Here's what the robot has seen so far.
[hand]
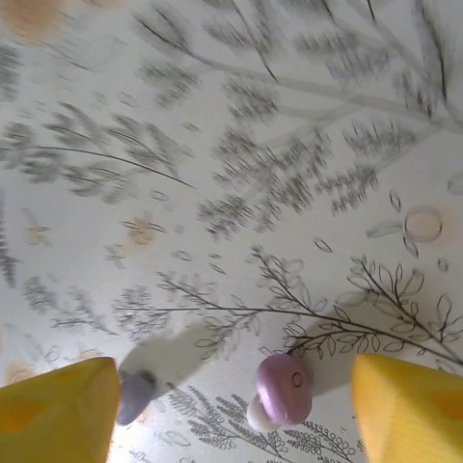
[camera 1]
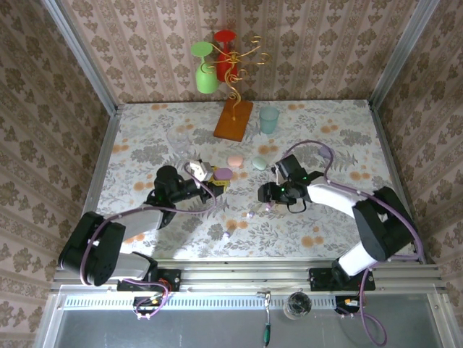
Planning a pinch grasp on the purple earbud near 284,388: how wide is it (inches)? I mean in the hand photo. 0.7 inches
